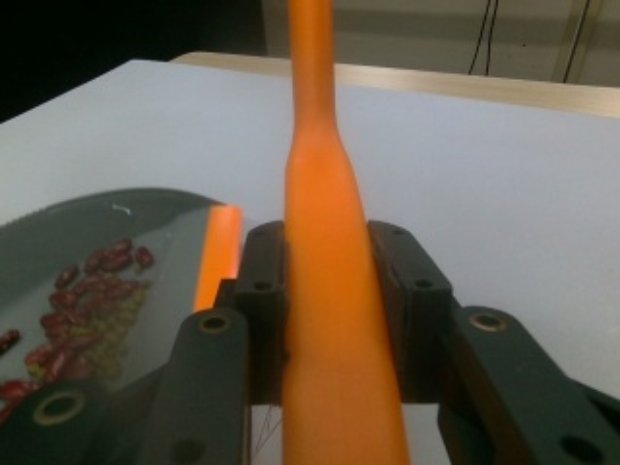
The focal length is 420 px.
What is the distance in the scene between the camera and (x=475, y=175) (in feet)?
0.895

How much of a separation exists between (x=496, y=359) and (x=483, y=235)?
18.2 centimetres

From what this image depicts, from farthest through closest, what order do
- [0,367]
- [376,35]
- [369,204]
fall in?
[376,35], [369,204], [0,367]

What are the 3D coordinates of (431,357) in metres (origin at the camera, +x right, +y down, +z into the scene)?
(0.022, 0.023, 0.079)

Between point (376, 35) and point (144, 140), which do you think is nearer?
point (144, 140)

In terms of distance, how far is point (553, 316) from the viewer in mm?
188

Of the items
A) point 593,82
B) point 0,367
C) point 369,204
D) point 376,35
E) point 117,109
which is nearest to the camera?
point 0,367

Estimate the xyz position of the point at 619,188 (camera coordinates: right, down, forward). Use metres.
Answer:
(0.176, -0.025, 0.249)

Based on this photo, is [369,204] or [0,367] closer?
[0,367]

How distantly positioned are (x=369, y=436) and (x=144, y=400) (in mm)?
36

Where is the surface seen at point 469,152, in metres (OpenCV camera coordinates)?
(0.109, -0.055, 0.294)

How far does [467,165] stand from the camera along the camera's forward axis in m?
0.281

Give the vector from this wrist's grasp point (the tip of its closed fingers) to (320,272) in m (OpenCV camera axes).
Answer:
(-0.001, 0.002, -0.022)

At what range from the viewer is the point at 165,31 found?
973 mm

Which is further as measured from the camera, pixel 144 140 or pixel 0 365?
pixel 144 140

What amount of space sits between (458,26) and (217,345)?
143.5cm

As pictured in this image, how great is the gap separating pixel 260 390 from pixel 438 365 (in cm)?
3.4

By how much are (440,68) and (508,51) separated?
0.197m

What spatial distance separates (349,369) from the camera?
75 mm

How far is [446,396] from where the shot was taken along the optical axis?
2.96 inches

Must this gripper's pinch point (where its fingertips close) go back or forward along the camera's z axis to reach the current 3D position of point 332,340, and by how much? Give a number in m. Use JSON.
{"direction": "back", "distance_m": 0.033}

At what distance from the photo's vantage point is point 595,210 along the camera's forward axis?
0.777 feet

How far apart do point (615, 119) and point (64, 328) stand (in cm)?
37.0

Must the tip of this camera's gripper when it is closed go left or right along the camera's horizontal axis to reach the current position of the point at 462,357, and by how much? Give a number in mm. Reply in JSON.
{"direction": "right", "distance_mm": 21}

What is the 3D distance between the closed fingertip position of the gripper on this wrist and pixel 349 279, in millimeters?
24

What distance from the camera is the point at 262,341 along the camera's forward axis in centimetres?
7.8

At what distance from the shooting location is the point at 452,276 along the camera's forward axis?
0.211 meters
